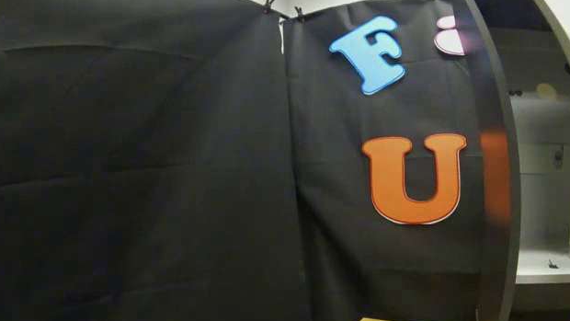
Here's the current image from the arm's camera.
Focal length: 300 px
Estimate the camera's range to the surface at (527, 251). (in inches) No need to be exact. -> 15 inches
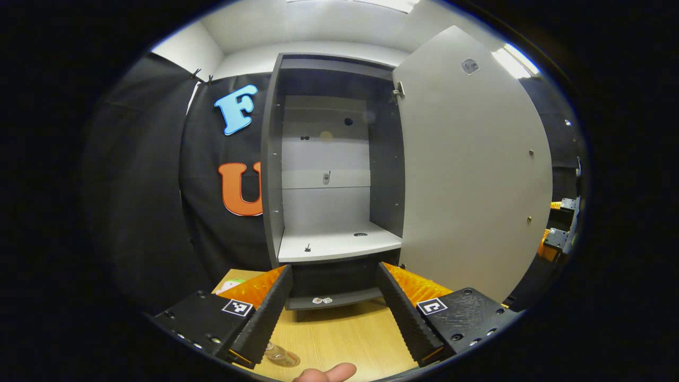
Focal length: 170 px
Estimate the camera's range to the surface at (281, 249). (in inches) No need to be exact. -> 15 inches
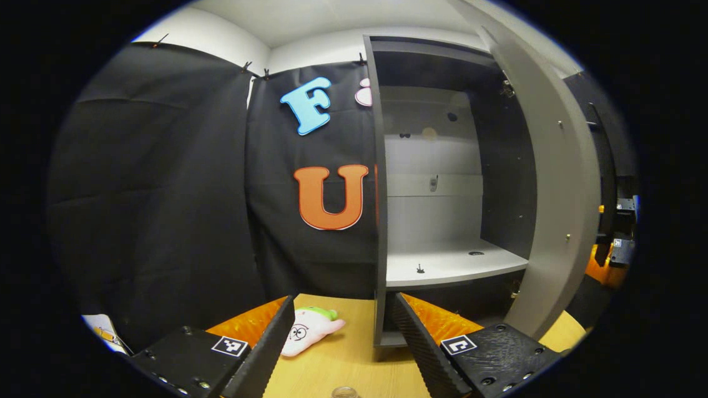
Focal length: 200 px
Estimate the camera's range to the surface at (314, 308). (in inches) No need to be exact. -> 20 inches
